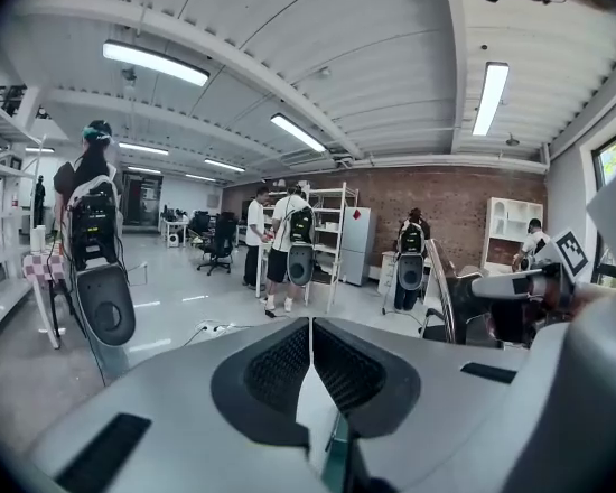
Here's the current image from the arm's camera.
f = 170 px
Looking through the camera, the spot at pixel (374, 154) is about 341 cm away.
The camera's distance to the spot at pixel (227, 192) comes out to 579 cm.
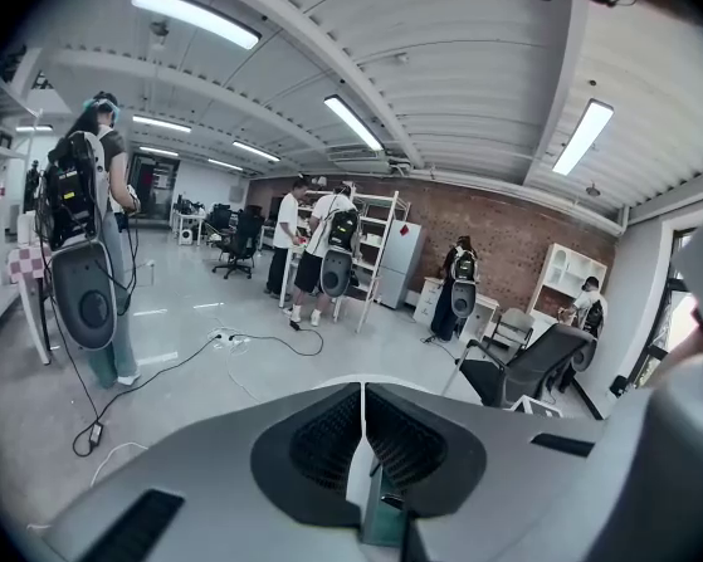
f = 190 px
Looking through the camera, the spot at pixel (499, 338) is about 262 cm away.
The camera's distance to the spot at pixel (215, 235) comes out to 303 cm.
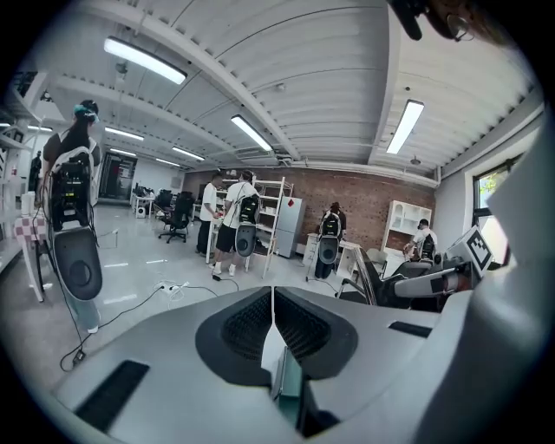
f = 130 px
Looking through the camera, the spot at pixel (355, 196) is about 295 cm away.
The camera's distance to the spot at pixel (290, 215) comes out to 312 cm.
